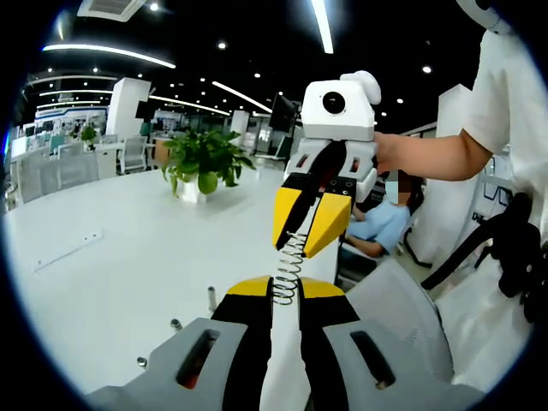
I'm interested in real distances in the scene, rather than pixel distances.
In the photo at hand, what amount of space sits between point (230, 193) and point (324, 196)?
0.785 m

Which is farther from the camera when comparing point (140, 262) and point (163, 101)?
point (163, 101)

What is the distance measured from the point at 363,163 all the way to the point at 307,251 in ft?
0.305

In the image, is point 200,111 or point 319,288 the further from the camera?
point 200,111

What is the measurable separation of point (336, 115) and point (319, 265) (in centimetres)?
40.0

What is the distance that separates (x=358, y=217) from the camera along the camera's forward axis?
123.0 cm

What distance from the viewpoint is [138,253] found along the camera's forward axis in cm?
31.8

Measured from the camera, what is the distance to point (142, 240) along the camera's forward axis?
364mm

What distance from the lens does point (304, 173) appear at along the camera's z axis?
156 mm

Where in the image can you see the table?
(104, 283)

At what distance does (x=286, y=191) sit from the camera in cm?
14.5

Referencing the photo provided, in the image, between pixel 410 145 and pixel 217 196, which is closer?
pixel 410 145

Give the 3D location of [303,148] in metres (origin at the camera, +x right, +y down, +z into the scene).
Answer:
(0.022, -0.055, 0.183)

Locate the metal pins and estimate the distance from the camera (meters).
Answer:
[211,298], 0.244 meters

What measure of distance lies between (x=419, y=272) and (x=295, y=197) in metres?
2.683

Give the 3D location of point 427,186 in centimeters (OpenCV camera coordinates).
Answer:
(218.9, -22.4, 208.8)

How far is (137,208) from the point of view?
499mm

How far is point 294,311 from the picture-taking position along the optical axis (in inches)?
11.74

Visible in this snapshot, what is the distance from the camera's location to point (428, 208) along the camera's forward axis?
201.1cm

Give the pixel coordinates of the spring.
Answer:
(290, 268)
